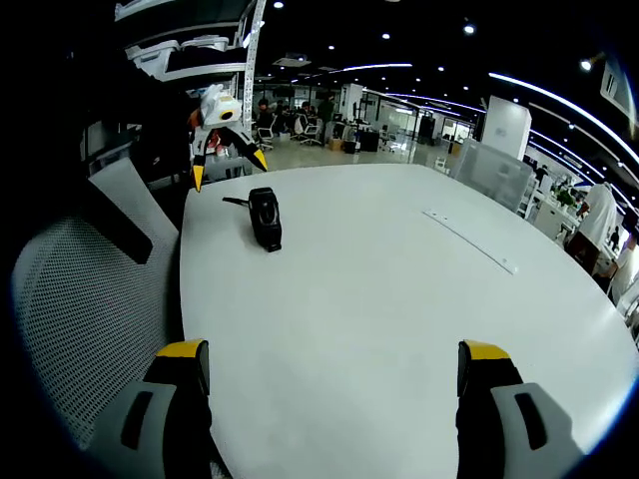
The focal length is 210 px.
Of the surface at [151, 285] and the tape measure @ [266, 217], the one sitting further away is the tape measure @ [266, 217].
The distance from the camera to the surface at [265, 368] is 191 millimeters.
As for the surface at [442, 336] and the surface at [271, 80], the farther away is the surface at [271, 80].
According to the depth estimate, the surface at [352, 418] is 154 millimeters from the camera.
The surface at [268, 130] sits 4014 millimeters from the camera.
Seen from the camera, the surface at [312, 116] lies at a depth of 4858 millimeters.
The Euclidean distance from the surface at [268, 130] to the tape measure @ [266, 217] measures 4580 millimeters.
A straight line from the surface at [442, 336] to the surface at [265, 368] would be 227 millimeters long.
